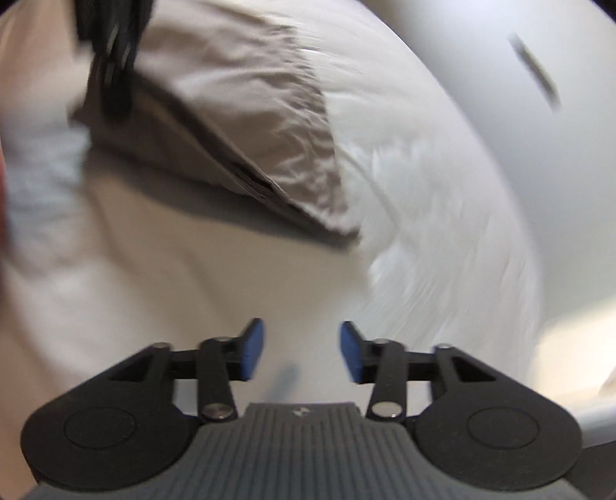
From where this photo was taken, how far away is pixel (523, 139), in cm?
129.2
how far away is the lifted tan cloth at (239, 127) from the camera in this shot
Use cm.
22.6
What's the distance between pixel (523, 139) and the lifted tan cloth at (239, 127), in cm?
189.6
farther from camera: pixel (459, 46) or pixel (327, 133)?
pixel (459, 46)
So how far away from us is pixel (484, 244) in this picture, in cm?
51.3
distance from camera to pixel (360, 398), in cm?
22.5
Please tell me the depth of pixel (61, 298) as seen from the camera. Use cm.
12.9
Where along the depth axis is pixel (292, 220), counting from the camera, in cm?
24.8
